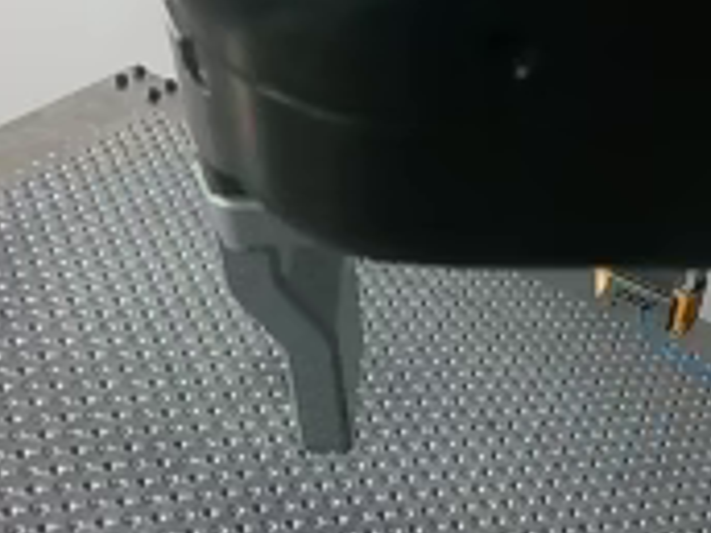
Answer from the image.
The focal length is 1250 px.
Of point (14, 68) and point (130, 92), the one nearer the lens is point (130, 92).
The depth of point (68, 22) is 172.4 centimetres.
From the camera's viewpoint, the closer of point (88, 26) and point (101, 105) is point (101, 105).
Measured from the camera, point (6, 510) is 64.3 centimetres away.
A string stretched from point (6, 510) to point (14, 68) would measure 123.9 centimetres.
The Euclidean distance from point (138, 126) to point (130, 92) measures 5.8 centimetres.
